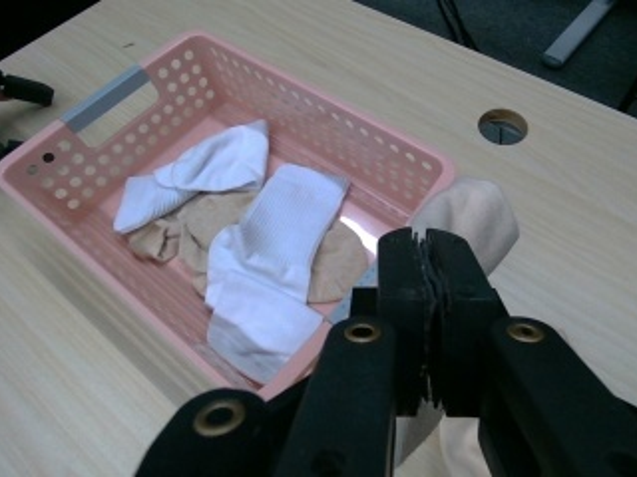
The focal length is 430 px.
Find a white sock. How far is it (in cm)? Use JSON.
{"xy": [263, 322], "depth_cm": 33.0}
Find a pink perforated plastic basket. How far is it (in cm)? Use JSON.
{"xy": [215, 90], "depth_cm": 44.3}
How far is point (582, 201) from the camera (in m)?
0.39
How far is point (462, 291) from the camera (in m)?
0.08
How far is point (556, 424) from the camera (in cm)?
5.2
